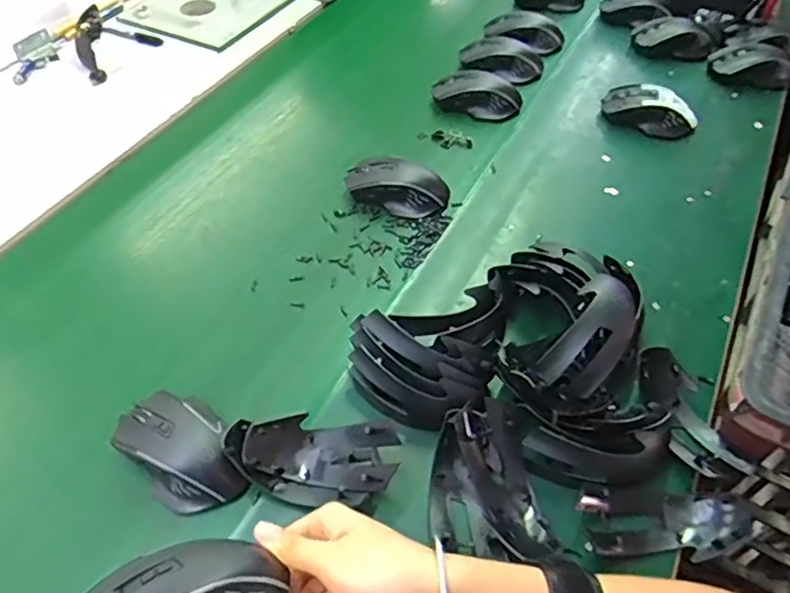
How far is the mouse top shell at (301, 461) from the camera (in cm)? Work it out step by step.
Endpoints: (223, 443), (399, 465)
Actual size ≈ 13.7 cm
Size in the image = sqrt((399 - 223)^2 + (465 - 443)^2) = 177 px
Focal length ≈ 610 px
Distance from the camera = focal length * actual size / size in the image = 610 * 13.7 / 177 = 47.2 cm
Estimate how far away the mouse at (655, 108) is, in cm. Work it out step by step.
Endpoints: (603, 96), (696, 128)
Actual size ≈ 12.5 cm
Size in the image = sqrt((696 - 603)^2 + (128 - 96)^2) = 98 px
Distance from the camera = focal length * actual size / size in the image = 610 * 12.5 / 98 = 77.8 cm
